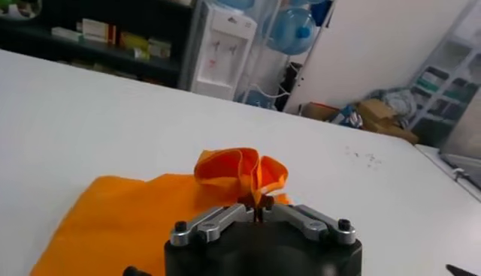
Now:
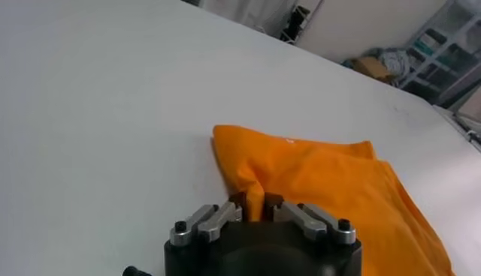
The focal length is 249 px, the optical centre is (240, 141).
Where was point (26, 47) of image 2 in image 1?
out of view
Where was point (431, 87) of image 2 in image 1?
[444, 122]
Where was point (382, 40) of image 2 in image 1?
[382, 82]
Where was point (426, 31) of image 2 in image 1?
[426, 70]
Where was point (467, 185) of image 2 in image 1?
[429, 230]
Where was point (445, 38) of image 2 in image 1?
[447, 74]
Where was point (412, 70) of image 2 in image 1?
[420, 107]
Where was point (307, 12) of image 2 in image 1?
[299, 66]
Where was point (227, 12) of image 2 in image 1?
[221, 75]
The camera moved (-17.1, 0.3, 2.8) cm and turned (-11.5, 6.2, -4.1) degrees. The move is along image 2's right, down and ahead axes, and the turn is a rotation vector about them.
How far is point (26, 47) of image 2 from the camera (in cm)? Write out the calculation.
Match in image 1: out of view, so can't triangulate
Estimated depth ≈ 23.3 cm
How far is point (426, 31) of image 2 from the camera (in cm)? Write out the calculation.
Match in image 1: (426, 70)
Lens distortion: small
With the camera's turn undone = (426, 70) rotated by (11.5, -6.2, 4.1) degrees = (405, 33)
Shift in x = 405 - 426 = -21 px
Pixels from centre = 405 - 240 = 165 px
Depth = (focal length × move right - pixels from centre × move ahead) / shift = (249 × (-17.1) - 165 × 2.8) / (-21) = (-4257.9 - 462) / (-21) = -4719.9 / (-21) = 224.8 cm
